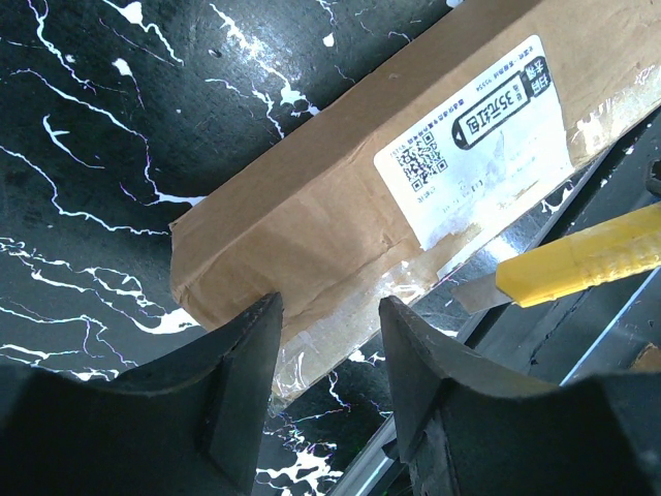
Q: For point column 54, row 80 and point column 158, row 200, whose distance to the camera is larger?
A: Point column 158, row 200.
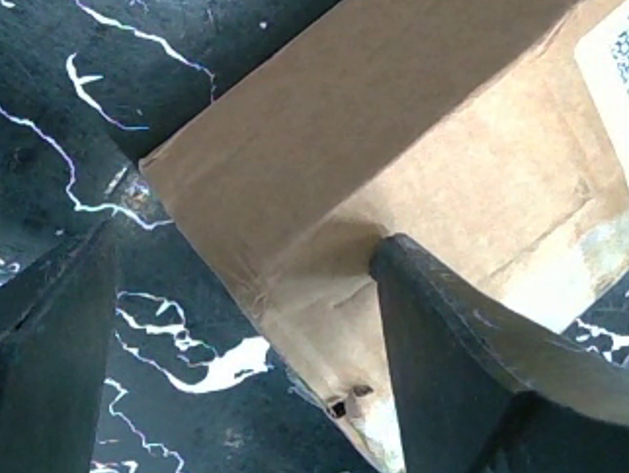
Q: For point column 575, row 118 and point column 489, row 470, whose distance to the camera is larger?
A: Point column 575, row 118.
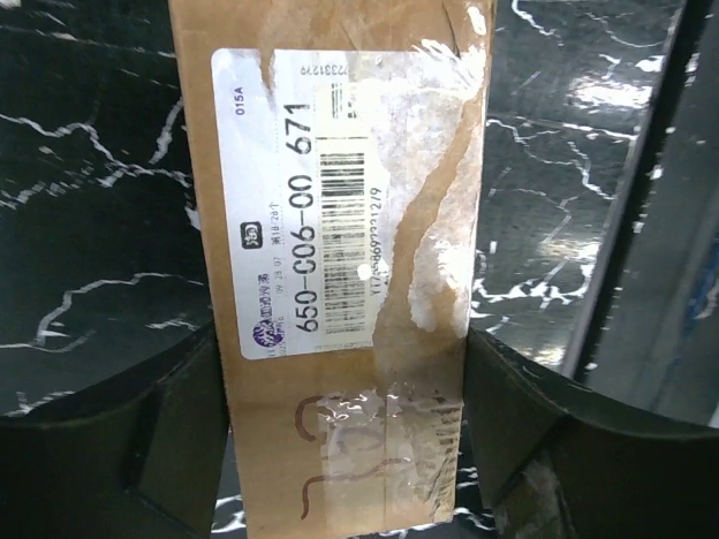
Q: For point column 675, row 416 and point column 136, row 495, whose distance to the camera is larger?
A: Point column 675, row 416.
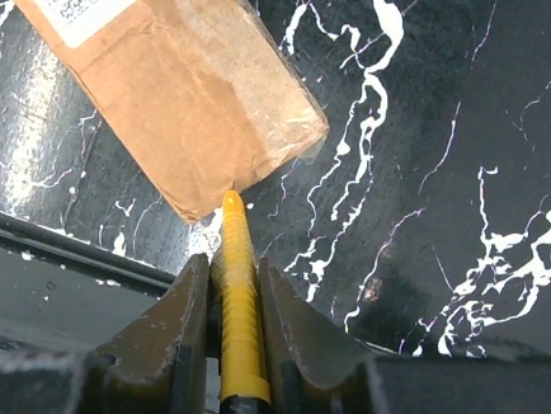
Q: For point column 198, row 259 and point column 304, row 314, whose distance to the camera is larger?
A: Point column 198, row 259.
